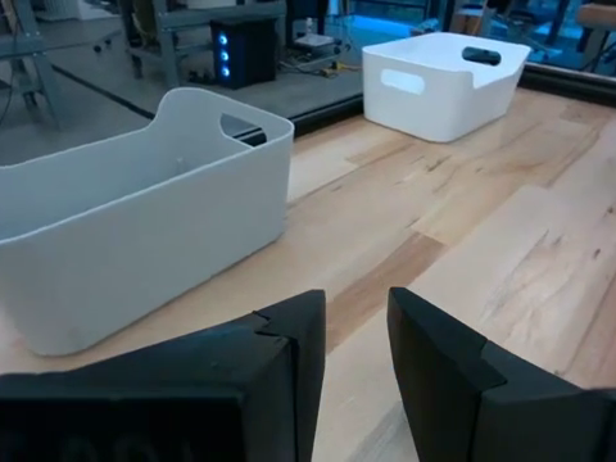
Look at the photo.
Distance from camera: which is greater, point [404, 299] or point [16, 177]? Reply in plain English. Answer: I'd go with point [16, 177].
Depth difference? point [372, 334] vs. point [388, 420]. Answer in cm. Roughly is fine. Reply in plain English. Answer: About 4 centimetres further away.
Can you tell how far point [466, 238] is from the camera, in cm? Roughly is fine. Reply in plain English. Answer: Around 32 centimetres.
